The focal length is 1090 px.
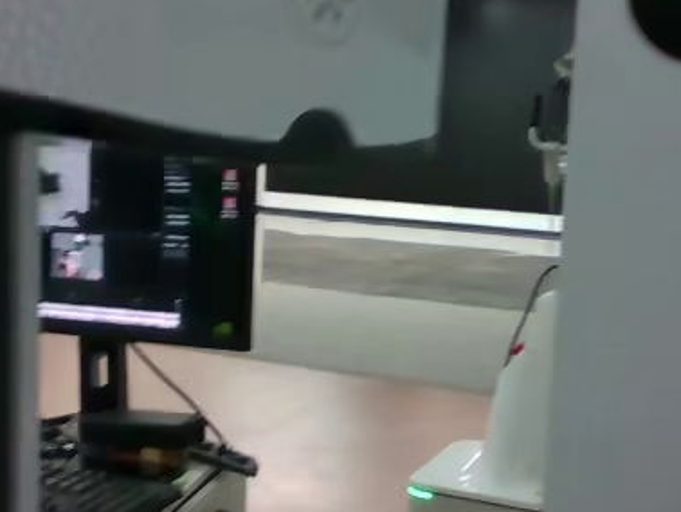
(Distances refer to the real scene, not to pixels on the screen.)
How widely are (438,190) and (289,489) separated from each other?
312.7 centimetres

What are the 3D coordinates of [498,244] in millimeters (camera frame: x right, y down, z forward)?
(863, -65, 5938)

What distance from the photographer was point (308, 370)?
4414 millimetres

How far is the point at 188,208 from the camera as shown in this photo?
132.1 centimetres

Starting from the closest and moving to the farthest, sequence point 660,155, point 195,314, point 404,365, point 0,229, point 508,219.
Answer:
1. point 0,229
2. point 660,155
3. point 195,314
4. point 404,365
5. point 508,219

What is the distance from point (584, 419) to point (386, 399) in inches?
132.88

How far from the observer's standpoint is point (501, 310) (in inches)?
220.71

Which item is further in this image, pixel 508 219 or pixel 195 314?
pixel 508 219

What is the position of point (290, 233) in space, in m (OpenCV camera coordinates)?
(-0.294, -0.133, 6.513)

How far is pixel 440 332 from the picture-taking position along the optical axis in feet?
17.257

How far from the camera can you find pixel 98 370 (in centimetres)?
147.6

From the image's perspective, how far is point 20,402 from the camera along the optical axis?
40.5cm

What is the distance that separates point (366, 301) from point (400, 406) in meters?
1.683

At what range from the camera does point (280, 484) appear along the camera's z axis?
3182 millimetres

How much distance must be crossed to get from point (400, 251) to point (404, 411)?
7.802ft

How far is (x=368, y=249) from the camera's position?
20.754 feet

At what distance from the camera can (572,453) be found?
82.5 cm

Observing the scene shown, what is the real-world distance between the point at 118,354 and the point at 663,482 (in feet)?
2.854

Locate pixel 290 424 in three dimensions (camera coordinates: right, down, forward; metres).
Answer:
(-0.171, 0.581, 3.752)

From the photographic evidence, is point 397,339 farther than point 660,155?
Yes

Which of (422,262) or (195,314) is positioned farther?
(422,262)

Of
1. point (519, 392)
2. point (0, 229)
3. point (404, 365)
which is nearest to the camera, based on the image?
point (0, 229)

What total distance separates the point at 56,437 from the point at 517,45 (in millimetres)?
4538
